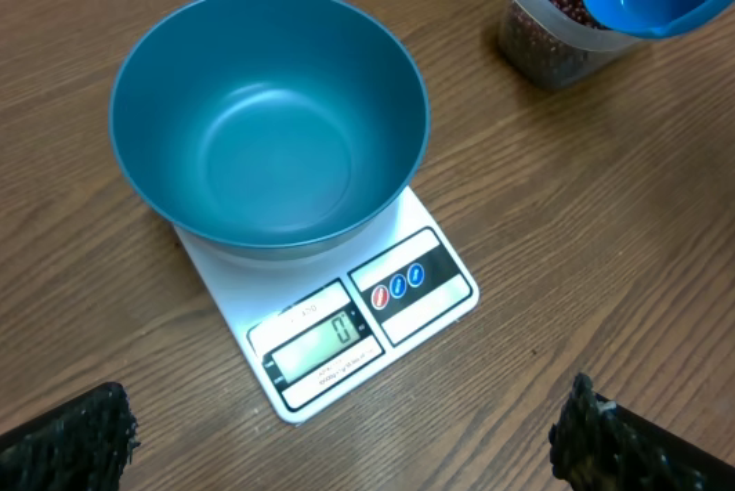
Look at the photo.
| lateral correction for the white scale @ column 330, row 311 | Left. |
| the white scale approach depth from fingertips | 16 cm. |
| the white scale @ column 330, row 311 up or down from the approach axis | Down. |
